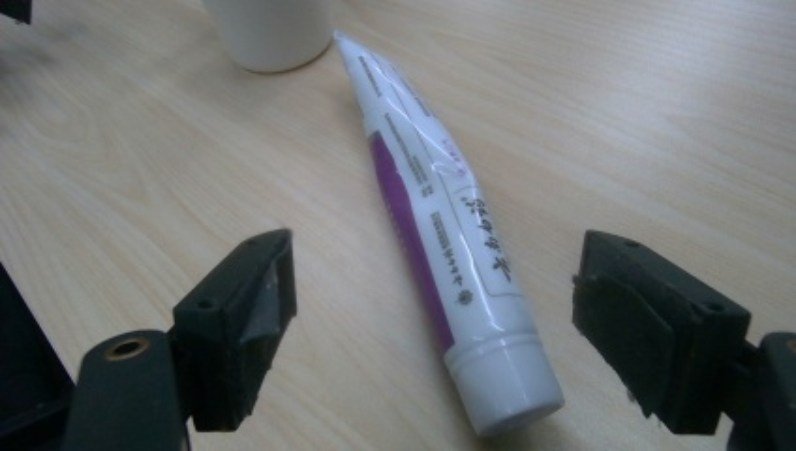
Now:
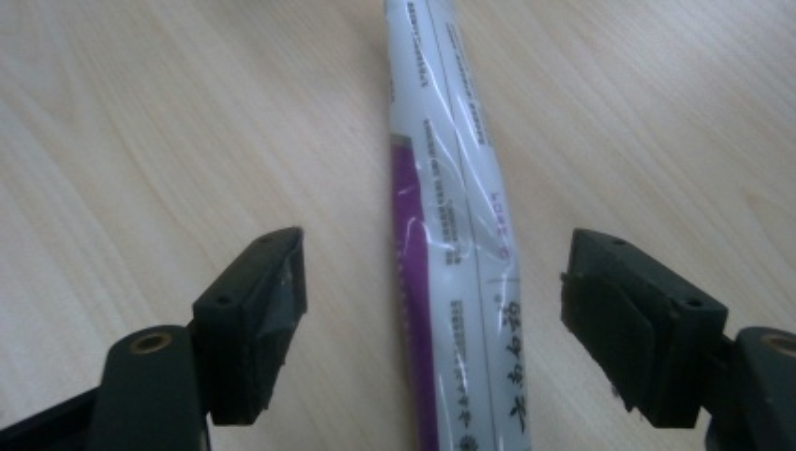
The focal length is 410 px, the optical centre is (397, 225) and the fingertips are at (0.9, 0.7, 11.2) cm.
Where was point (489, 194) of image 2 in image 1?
[438, 141]
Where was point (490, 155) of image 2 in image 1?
[436, 122]
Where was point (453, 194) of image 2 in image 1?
[415, 150]
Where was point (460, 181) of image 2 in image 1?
[416, 139]
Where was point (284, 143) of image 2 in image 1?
[294, 174]
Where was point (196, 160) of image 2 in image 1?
[232, 200]
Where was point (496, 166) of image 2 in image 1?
[442, 127]
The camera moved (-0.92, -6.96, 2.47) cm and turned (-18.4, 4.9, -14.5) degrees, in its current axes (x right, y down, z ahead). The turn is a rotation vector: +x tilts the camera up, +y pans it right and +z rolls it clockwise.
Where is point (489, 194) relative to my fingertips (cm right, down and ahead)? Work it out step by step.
Same point in image 1: (438, 141)
Lens distortion: small
Corrected for the turn = (438, 141) rotated by (18.4, -4.9, 14.5) degrees = (446, 2)
Disparity in y = 2 − 194 = -192 px
Pixels from centre = 2 − 225 = -223 px
Depth = (focal length × move down − pixels from centre × move ahead) ÷ disparity = (410 × (-6.96) − (-223) × 2.47) ÷ (-192) = (-2853.6 − (-550.81)) ÷ (-192) = -2302.79 ÷ (-192) = 12.0 cm
Right of the camera = (x − centre x) × depth ÷ focal length = (489 − 397) × 12.0 ÷ 410 = 2.7 cm
Down from the camera = (y − centre y) × depth ÷ focal length = (194 − 225) × 12.0 ÷ 410 = -0.9 cm
Offset = (right, down, depth) − fingertips = (2.7, -0.9, 12.0) − (0.9, 0.7, 11.2) = (1.8, -1.6, 0.8) cm
If I closed now, would that point be between the fingertips? maybe
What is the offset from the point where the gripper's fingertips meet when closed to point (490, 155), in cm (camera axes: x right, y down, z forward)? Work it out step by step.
Same point in image 1: (436, 122)
Lens distortion: small
Corrected for the turn = (436, 122) rotated by (18.4, -4.9, 14.5) degrees = (450, -22)
Disparity in y = -22 − 155 = -177 px
Pixels from centre = -22 − 225 = -247 px
Depth = (focal length × move down − pixels from centre × move ahead) ÷ disparity = (410 × (-6.96) − (-247) × 2.47) ÷ (-177) = (-2853.6 − (-610.09)) ÷ (-177) = -2243.51 ÷ (-177) = 12.7 cm
Right of the camera = (x − centre x) × depth ÷ focal length = (490 − 397) × 12.7 ÷ 410 = 2.9 cm
Down from the camera = (y − centre y) × depth ÷ focal length = (155 − 225) × 12.7 ÷ 410 = -2.2 cm
Offset = (right, down, depth) − fingertips = (2.9, -2.2, 12.7) − (0.9, 0.7, 11.2) = (2.0, -2.9, 1.5) cm
If I closed now, would that point be between the fingertips? no
